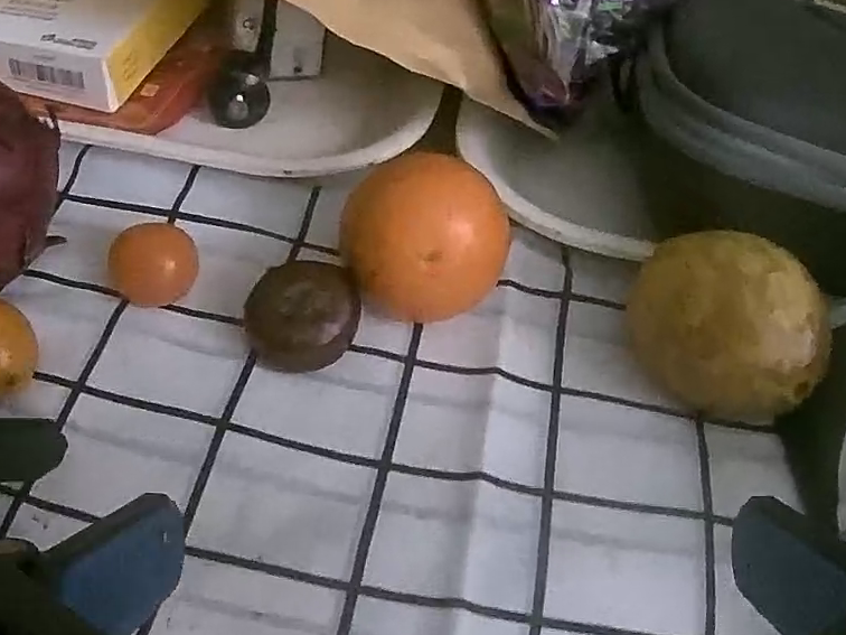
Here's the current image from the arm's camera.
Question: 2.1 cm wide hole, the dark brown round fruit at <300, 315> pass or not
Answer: no

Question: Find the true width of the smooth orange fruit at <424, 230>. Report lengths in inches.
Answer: about 1.9 in

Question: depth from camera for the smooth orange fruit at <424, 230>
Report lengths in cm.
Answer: about 23.7 cm

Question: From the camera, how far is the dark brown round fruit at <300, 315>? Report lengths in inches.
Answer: about 9.3 in

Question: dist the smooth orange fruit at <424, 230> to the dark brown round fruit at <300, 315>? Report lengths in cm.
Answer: about 4.3 cm

